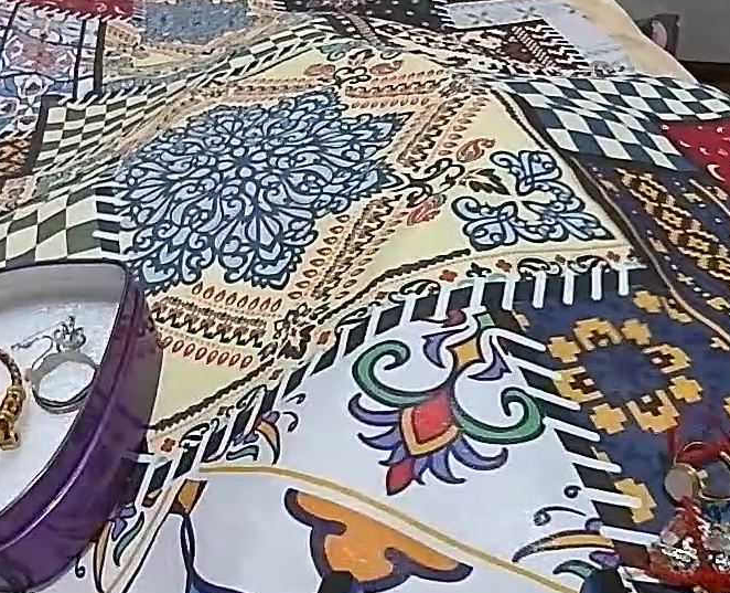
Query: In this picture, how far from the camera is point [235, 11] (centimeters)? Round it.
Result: roughly 62 centimeters
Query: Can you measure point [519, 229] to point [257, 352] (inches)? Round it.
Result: roughly 4 inches
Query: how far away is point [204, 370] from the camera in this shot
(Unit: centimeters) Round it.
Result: roughly 22 centimeters
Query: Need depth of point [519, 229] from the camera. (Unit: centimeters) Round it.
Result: roughly 21 centimeters
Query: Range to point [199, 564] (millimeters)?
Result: roughly 149 millimeters
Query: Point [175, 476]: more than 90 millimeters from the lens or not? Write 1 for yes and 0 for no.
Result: 1
